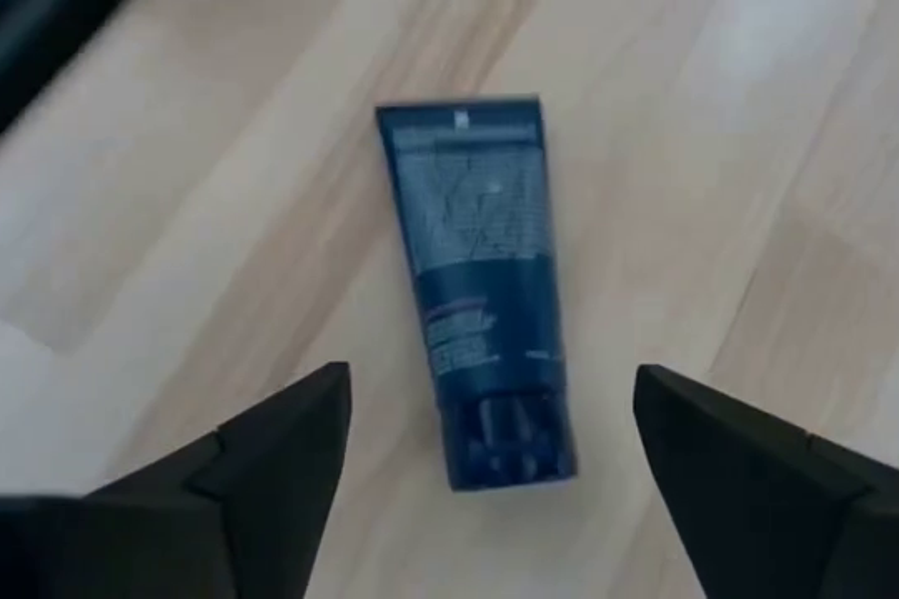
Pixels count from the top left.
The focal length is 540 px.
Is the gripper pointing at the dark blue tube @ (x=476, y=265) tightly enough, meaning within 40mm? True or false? true
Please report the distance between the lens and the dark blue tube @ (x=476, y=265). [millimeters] 128mm
